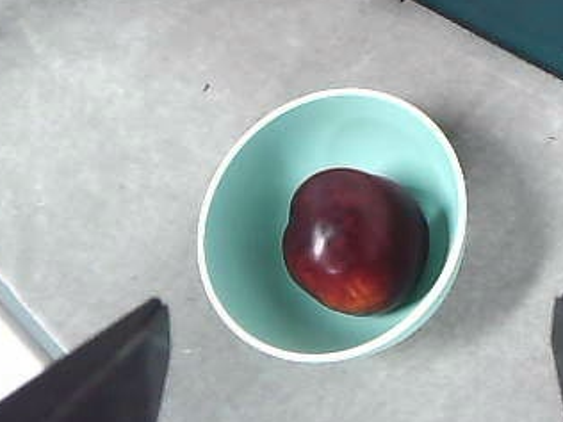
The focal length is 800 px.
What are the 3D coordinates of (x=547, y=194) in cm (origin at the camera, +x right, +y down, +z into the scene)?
(12.1, -0.7, 35.7)

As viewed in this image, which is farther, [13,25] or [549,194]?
[13,25]

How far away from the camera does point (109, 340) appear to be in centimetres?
11.0

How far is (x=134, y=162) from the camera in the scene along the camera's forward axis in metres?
0.46

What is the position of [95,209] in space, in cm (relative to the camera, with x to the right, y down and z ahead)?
(-10.2, -0.2, 46.0)

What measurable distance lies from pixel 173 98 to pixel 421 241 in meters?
0.19

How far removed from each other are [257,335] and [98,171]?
0.17 meters

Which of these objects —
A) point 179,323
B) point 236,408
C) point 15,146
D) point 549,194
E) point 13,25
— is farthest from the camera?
point 13,25

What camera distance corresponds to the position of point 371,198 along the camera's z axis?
33.4 cm

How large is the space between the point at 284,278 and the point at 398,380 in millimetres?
69

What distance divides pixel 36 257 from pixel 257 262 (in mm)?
152

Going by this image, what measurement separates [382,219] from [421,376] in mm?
74

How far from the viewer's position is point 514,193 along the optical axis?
0.36 meters

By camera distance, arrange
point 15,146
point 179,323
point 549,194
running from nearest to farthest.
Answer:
point 549,194
point 179,323
point 15,146

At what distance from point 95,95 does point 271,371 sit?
0.21 meters

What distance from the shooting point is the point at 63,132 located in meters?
0.49

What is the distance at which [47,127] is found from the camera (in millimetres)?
497

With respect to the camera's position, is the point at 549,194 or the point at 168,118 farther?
the point at 168,118

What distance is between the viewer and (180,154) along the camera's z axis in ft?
1.48

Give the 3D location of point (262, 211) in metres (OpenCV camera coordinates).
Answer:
(-0.009, 0.000, 0.379)

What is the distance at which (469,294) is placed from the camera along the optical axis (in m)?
0.36

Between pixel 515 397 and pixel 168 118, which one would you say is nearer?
pixel 515 397

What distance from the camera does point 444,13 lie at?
409mm
